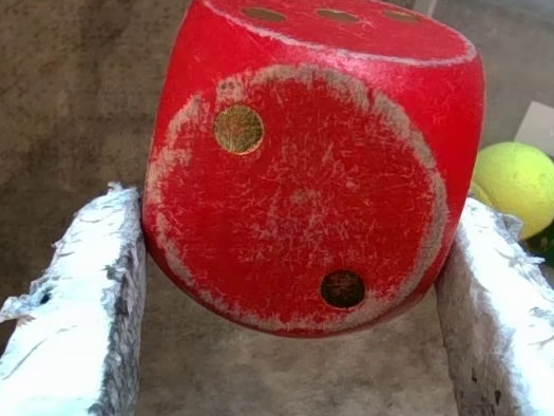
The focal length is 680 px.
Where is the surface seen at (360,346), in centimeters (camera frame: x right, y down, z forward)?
(6.3, 10.9, 53.0)

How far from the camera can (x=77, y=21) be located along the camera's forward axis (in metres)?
0.46

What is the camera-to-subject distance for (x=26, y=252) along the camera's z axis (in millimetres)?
498

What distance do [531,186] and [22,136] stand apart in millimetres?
342

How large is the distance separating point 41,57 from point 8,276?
0.542ft

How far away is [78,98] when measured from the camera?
0.47m

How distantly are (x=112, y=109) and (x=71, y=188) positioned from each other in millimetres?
66

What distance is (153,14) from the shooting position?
1.497ft

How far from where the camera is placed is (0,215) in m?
0.49

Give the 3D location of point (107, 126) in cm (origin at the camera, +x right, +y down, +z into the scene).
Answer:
(-12.0, -5.6, 47.5)

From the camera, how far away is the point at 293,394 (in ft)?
1.77

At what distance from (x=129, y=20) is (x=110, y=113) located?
0.06m

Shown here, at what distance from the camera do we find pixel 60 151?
1.569 feet

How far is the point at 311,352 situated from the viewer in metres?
0.53

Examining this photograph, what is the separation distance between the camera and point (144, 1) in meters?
0.45

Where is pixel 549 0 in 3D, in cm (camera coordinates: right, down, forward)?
(16.8, -12.8, 44.4)
